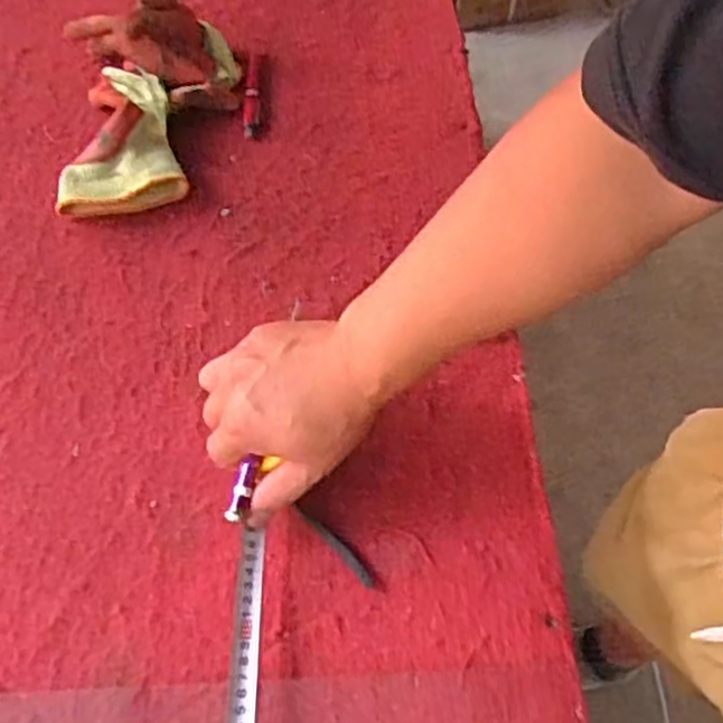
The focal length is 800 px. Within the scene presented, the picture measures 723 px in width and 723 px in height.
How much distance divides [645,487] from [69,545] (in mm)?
478

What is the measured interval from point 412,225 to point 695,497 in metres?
0.360

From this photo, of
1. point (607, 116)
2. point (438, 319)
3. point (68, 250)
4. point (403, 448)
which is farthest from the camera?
point (68, 250)

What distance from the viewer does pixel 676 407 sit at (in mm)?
1710

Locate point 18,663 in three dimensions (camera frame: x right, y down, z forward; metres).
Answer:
(-0.234, 0.206, 0.566)

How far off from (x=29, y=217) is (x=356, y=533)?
1.521 feet

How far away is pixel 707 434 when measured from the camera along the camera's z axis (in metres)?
0.647

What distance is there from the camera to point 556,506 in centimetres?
153.9

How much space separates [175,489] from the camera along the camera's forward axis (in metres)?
0.631

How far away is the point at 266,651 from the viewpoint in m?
0.564

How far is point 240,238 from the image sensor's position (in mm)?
768

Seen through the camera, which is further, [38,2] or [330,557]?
[38,2]

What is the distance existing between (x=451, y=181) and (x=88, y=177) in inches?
14.13

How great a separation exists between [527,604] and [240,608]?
0.203 metres

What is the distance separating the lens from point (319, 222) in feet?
2.543

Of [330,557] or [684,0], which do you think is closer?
[684,0]

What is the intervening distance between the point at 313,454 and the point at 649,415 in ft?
4.250

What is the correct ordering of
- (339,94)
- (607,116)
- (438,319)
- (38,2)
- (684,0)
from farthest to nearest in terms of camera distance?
1. (38,2)
2. (339,94)
3. (438,319)
4. (607,116)
5. (684,0)

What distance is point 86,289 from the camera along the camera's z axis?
0.748 metres

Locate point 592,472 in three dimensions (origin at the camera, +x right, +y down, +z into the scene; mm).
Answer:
(458, 219, 1561)

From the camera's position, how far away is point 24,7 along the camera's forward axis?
0.981 metres

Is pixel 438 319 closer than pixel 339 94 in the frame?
Yes

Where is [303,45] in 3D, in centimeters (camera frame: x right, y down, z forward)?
(-6.8, -37.5, 93.7)
